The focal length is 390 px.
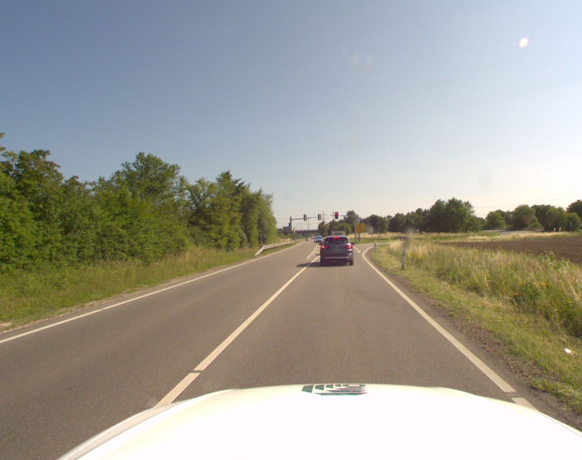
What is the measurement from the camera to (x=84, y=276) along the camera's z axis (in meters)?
13.6

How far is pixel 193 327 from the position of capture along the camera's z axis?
685 centimetres

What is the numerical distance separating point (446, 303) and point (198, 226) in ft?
87.0

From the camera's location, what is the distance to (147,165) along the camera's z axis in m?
29.1

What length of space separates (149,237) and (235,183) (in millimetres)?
17758

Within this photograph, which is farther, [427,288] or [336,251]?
[336,251]

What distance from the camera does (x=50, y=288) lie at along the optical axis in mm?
11989

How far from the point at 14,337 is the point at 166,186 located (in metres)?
23.6

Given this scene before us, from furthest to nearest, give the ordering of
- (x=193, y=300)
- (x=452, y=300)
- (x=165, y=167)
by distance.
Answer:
(x=165, y=167)
(x=193, y=300)
(x=452, y=300)

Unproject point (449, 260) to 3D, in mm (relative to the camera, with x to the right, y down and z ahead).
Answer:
(6949, 1317, 16379)

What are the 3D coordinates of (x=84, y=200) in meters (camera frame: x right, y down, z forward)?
(-8.59, -1.22, 17.48)

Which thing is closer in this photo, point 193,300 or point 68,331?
point 68,331

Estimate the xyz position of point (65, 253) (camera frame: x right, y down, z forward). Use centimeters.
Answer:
(-777, 82, 1447)

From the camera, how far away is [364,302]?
29.1ft

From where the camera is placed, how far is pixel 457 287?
425 inches

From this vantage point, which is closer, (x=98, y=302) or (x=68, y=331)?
(x=68, y=331)

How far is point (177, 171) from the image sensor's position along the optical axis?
31.5 meters

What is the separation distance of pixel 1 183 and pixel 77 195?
161 inches

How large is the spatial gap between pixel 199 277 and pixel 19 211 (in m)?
6.01

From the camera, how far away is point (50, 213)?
14527 millimetres

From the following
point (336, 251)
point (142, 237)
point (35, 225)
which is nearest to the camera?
point (35, 225)

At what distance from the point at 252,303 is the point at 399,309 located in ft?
10.9

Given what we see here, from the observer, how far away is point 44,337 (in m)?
6.56
